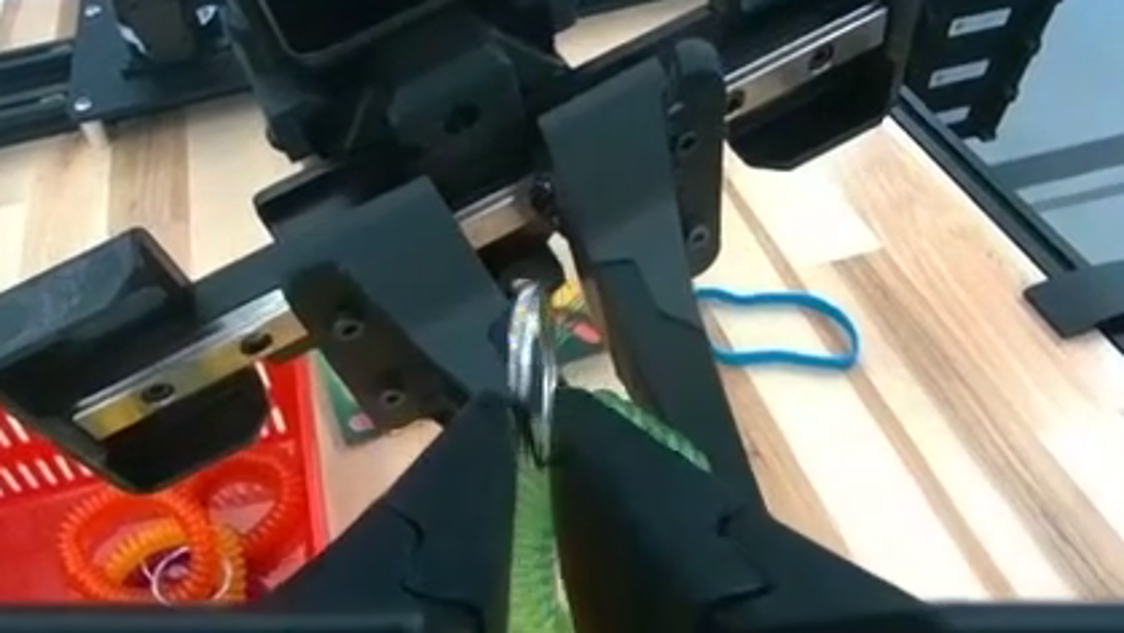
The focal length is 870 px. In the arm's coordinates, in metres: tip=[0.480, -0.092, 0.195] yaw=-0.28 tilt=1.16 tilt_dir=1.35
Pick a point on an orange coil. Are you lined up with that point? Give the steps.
Orange coil: at (111, 519)
Going straight down, the gripper lands: below the image
Offset right in the image ~ -0.151 m
Offset up in the image ~ 0.090 m
Image right, in the arm's axes = (cos(yaw), sin(yaw)) = (cos(-0.28), sin(-0.28)) = (0.961, -0.276)
Image up, in the arm's axes = (-sin(yaw), cos(yaw)) = (0.276, 0.961)
Move = offset right * image right + offset up * image up = -0.151 * (0.961, -0.276) + 0.090 * (0.276, 0.961) = (-0.120, 0.128) m
Target = tip + move = (0.480, -0.092) + (-0.120, 0.128) = (0.360, 0.036) m
Length of the move = sqrt((-0.120)**2 + 0.128**2) = 0.175 m
Lined up (within 0.02 m)? 0.175 >= 0.02, so no
